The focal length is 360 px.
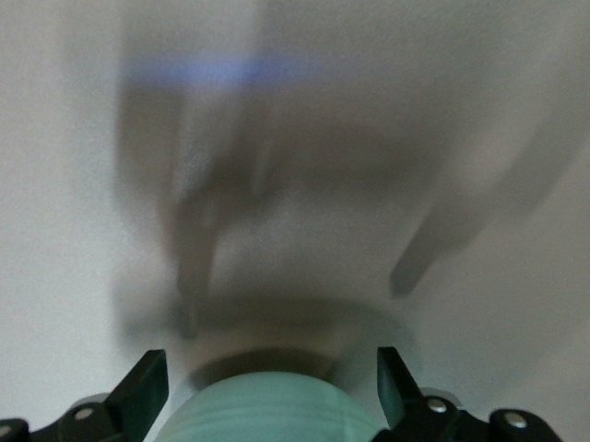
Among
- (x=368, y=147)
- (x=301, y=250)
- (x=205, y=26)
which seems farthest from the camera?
(x=301, y=250)

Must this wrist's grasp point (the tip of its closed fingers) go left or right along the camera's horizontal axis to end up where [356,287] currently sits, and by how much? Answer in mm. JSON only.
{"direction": "right", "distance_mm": 37}

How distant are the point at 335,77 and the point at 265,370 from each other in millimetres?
150

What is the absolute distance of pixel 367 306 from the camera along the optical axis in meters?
0.164

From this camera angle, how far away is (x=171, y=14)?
0.096 metres

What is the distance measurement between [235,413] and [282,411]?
0.019 metres

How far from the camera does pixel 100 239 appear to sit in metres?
0.139

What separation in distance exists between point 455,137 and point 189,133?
0.287 feet

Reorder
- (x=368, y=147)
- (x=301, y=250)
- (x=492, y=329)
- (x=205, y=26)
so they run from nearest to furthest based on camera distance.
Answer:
(x=205, y=26) → (x=368, y=147) → (x=301, y=250) → (x=492, y=329)

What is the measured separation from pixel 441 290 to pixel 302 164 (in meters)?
0.088

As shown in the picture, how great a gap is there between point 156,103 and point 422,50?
0.266ft

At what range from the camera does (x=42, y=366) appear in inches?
7.27

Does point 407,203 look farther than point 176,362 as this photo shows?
No

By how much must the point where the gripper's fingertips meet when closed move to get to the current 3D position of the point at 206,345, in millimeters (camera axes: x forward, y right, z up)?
(13, -34, -2)

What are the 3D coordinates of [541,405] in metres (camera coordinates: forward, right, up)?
(0.215, 0.149, -0.112)

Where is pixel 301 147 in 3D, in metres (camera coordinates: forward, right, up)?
(0.118, 0.002, 0.025)

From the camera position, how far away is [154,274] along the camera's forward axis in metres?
0.150

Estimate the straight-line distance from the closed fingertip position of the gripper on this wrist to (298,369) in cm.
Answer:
3.3

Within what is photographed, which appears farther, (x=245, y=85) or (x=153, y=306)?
(x=153, y=306)

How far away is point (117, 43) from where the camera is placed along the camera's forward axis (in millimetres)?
99

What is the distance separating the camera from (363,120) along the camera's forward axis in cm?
11.4

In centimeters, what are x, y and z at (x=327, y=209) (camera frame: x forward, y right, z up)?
(13.3, 1.1, 0.5)

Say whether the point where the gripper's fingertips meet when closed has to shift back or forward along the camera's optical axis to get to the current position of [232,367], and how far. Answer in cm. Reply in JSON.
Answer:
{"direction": "forward", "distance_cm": 2.3}

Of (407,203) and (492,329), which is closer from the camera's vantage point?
(407,203)

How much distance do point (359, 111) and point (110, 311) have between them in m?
0.139

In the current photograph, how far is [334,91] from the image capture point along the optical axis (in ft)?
0.356

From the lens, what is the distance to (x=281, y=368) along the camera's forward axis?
0.618ft
